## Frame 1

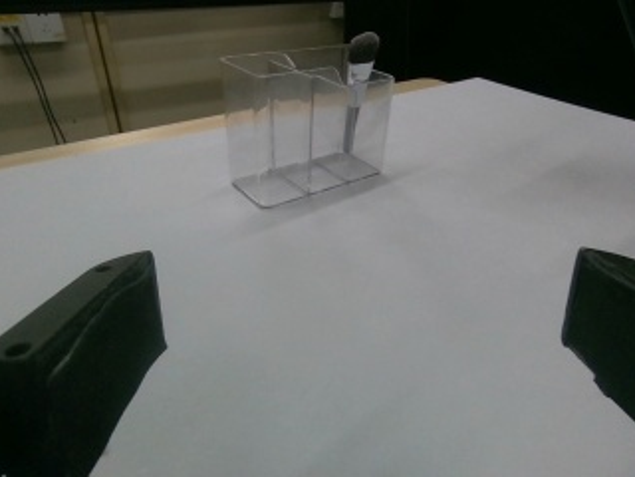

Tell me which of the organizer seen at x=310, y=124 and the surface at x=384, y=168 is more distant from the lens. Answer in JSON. {"answer": "surface at x=384, y=168"}
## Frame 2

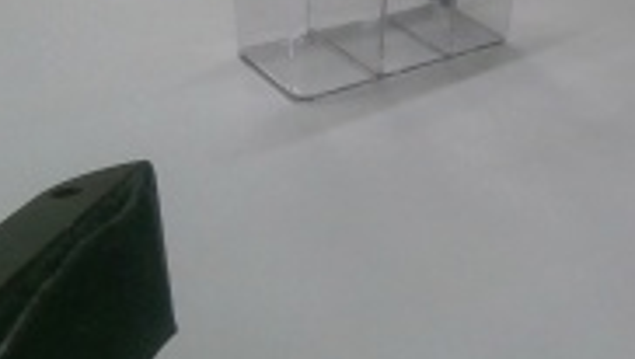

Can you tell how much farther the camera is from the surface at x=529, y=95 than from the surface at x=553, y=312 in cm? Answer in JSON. {"answer_cm": 10.8}
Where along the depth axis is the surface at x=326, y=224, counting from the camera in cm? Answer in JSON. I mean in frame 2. {"answer_cm": 26.2}
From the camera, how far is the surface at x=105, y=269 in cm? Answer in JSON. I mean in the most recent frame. {"answer_cm": 8.1}
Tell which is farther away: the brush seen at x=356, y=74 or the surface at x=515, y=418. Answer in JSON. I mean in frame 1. {"answer": "brush seen at x=356, y=74"}
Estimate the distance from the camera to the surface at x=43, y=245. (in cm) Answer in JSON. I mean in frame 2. {"answer_cm": 7.4}
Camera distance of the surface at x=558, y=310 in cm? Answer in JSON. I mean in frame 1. {"answer_cm": 24.9}
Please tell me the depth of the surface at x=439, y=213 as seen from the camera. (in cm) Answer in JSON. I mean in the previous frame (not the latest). {"answer_cm": 33.7}
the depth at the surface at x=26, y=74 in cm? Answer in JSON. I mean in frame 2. {"answer_cm": 34.6}
